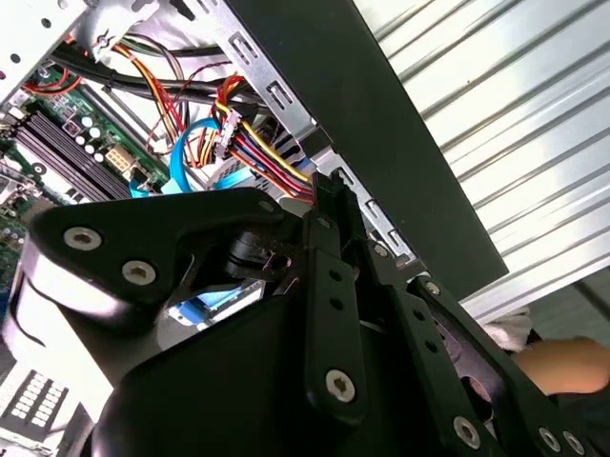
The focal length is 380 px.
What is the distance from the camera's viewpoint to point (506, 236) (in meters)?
0.414

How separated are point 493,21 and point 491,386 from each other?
30.6cm

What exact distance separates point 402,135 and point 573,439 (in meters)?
0.118

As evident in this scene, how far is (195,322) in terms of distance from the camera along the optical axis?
0.229m

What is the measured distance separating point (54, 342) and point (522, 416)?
99 millimetres

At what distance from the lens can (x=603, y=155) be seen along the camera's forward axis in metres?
0.368

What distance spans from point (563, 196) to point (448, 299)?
0.358 metres

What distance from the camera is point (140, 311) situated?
0.067m

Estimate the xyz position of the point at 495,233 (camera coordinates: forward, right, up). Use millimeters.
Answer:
(412, 210, -8)

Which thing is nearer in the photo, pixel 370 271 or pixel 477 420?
pixel 477 420

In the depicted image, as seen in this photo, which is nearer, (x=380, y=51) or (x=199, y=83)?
(x=380, y=51)

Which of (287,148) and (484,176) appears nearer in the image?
(287,148)

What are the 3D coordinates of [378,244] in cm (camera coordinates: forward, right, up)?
(13.0, 2.6, -0.6)

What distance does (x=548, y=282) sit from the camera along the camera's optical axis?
0.451m

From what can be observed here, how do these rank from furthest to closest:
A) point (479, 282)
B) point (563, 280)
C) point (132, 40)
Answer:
point (563, 280) → point (132, 40) → point (479, 282)

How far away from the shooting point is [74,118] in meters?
0.300

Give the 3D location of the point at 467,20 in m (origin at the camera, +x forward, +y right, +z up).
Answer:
(0.296, 0.130, 0.164)

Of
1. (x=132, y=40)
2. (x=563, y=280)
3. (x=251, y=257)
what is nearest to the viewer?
(x=251, y=257)

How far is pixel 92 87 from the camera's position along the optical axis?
29.7 cm

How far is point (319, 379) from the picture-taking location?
6.3cm

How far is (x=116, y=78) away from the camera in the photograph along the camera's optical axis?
0.827 feet

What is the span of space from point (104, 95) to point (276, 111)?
0.710 ft

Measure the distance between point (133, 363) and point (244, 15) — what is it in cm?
12.0
